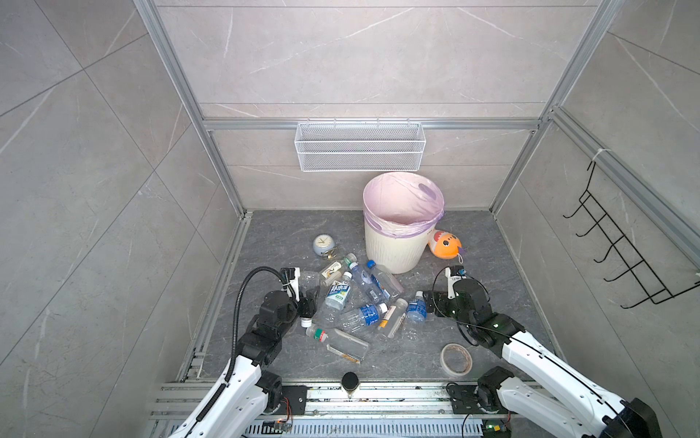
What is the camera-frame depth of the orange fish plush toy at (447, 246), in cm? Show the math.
Opposite edges: (443, 259), (451, 232)
True size ≈ 10.3 cm
Size in the image = √((451 − 443)² + (259 − 232)²) = 28 px
Focal length ≈ 270 px
Distance = focal length × true size ÷ size in the image = 270 × 10.3 ÷ 28 = 99.3 cm
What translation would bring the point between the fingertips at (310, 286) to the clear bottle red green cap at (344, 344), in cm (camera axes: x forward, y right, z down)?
3.9, 10.1, 19.5
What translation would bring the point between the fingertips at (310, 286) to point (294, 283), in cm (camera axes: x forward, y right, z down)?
-9.7, -2.8, -2.8
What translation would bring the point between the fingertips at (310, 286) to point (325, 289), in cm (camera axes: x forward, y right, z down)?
15.6, 2.5, 4.5
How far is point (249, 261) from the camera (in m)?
1.06
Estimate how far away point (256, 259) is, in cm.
106.5
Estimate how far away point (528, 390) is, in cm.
60.0
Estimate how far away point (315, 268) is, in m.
1.03
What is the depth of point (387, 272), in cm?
101.3
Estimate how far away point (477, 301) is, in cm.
61.3
